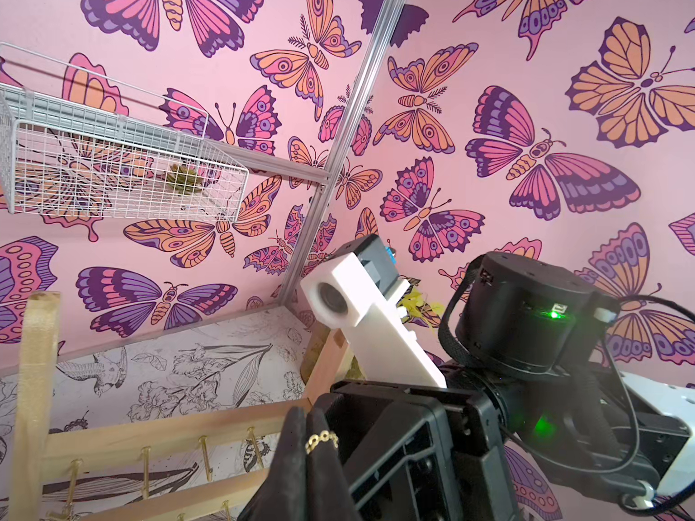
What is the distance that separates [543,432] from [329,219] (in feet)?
2.38

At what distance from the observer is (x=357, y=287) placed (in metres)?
0.17

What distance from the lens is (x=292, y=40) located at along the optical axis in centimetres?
60.3

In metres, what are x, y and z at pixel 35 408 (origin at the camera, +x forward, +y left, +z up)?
(0.143, 0.167, -0.075)

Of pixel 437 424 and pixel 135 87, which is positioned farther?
pixel 135 87

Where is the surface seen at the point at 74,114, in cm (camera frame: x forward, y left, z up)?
(35.3, 36.0, 18.1)

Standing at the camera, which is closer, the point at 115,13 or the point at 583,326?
the point at 583,326

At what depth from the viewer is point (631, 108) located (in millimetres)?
563

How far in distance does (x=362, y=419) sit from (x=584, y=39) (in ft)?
2.37

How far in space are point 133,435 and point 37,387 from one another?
80 millimetres

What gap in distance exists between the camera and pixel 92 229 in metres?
0.46

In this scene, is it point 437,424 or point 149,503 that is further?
point 149,503

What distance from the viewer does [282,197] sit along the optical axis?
783mm

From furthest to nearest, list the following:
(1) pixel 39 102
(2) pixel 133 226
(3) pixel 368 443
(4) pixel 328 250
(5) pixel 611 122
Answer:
1. (4) pixel 328 250
2. (5) pixel 611 122
3. (2) pixel 133 226
4. (1) pixel 39 102
5. (3) pixel 368 443

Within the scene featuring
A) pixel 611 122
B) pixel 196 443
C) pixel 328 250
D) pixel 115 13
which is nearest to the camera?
pixel 196 443

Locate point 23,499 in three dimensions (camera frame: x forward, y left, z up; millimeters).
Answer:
(157, 190, -133)

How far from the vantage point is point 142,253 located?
0.55 metres

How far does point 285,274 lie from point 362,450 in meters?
0.82

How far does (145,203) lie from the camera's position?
50.2 cm

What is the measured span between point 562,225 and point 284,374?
625 millimetres

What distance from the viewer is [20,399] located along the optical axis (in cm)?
13.7

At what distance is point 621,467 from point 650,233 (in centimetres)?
49.8

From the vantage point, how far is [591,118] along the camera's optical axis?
58.8 cm
